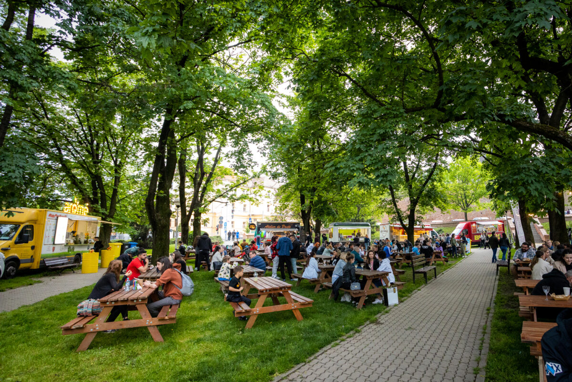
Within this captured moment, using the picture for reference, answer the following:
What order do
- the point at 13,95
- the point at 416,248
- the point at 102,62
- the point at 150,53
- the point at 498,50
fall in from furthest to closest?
the point at 416,248, the point at 102,62, the point at 13,95, the point at 498,50, the point at 150,53

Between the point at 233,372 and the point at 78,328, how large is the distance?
2.82 meters

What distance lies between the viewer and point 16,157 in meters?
7.77

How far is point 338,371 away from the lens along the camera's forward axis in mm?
4281

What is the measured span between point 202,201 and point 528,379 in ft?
71.1

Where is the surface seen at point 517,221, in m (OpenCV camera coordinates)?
(14.55, 1.90, 18.42)

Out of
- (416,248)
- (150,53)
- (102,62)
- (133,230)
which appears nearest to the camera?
(150,53)

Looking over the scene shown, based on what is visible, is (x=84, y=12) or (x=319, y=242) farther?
(x=319, y=242)

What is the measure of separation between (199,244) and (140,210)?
1324cm

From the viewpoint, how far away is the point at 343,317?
6.87 m

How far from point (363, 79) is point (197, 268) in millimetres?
11220

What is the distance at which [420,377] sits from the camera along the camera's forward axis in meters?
4.10

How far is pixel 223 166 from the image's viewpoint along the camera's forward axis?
2589 centimetres

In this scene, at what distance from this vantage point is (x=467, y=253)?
25.2 metres

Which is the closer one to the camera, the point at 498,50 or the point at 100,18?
the point at 498,50

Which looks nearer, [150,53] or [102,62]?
[150,53]

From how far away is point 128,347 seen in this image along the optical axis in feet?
16.7

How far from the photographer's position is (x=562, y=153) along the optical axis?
7.28m

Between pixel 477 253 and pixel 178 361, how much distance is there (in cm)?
2820

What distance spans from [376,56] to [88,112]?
9.73 m

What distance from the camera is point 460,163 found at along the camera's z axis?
32.1 metres

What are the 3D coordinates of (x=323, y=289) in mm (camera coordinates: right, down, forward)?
(1287, 3370, 10078)

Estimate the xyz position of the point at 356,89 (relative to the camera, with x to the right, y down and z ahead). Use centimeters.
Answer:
(225, -321, 930)
